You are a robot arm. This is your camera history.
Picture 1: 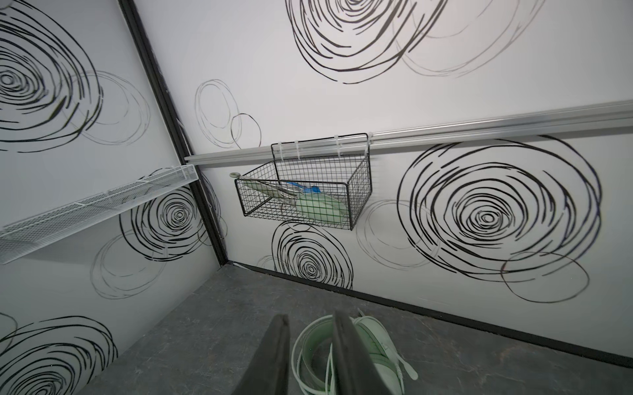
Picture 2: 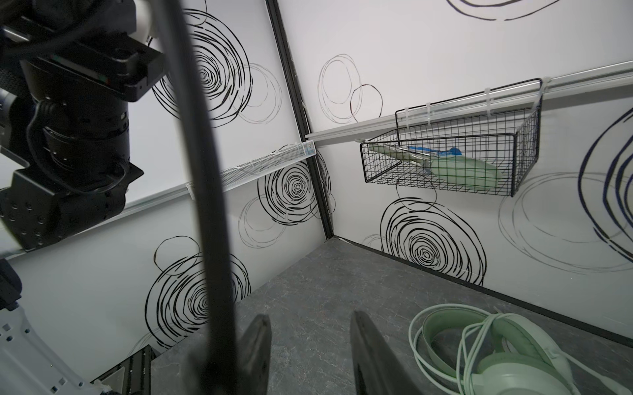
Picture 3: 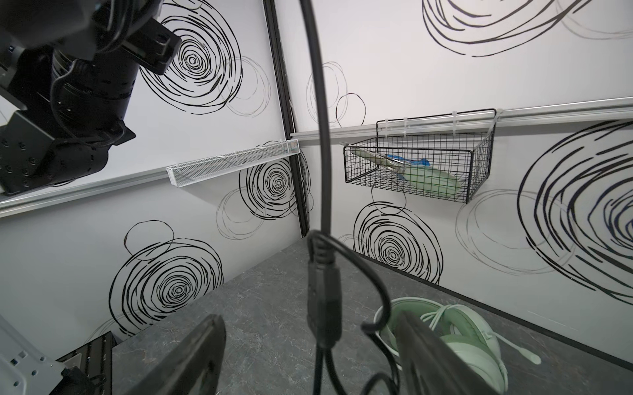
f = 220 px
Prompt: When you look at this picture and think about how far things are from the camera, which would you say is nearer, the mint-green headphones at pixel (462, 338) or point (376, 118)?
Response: The mint-green headphones at pixel (462, 338)

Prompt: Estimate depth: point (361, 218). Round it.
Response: About 82 cm

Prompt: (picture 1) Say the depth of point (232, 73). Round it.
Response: About 61 cm

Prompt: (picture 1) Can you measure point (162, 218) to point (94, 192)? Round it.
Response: About 20 cm

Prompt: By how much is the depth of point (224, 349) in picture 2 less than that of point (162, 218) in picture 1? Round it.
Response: 71 cm

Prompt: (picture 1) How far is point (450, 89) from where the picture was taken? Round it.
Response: About 39 cm

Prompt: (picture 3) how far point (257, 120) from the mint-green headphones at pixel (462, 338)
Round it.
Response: About 83 cm

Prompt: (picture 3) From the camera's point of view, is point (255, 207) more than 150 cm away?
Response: Nope

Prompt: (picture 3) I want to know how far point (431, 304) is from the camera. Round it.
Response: About 50 cm

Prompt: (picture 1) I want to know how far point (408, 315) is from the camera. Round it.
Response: About 55 cm

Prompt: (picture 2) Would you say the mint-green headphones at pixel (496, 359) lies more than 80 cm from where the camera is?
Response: Nope

